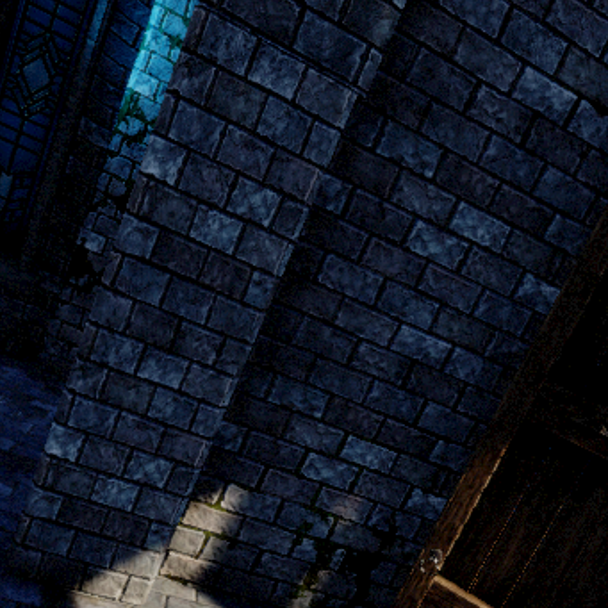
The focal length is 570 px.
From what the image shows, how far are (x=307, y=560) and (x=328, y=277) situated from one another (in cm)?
185

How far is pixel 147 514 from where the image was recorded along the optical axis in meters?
3.05

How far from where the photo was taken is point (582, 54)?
3248 mm

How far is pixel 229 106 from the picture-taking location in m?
2.80

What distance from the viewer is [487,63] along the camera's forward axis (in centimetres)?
320

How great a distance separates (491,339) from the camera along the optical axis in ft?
11.3

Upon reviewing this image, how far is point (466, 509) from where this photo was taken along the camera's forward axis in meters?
2.80

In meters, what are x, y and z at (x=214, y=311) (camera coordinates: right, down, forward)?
(-0.44, 0.06, 2.93)

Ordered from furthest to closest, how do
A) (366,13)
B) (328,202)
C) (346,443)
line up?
(346,443), (328,202), (366,13)

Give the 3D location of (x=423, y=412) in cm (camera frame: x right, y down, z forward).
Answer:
(75, 69, 347)

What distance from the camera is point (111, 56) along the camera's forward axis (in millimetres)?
5784

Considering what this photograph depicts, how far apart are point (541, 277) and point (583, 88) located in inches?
40.1

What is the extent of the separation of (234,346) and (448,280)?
1.31m

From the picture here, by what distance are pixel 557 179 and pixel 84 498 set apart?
3.16m

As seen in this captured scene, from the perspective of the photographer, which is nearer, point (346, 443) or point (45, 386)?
point (346, 443)

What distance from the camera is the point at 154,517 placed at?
3055 mm

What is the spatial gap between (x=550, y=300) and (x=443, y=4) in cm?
169

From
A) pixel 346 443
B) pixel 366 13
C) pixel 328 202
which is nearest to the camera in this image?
pixel 366 13

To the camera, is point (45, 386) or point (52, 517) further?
point (45, 386)

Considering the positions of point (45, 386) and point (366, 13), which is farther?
point (45, 386)

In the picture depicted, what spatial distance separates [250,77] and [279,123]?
225mm

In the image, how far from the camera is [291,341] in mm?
3302

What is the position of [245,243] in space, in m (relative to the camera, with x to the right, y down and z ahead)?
(-0.28, -0.27, 2.89)
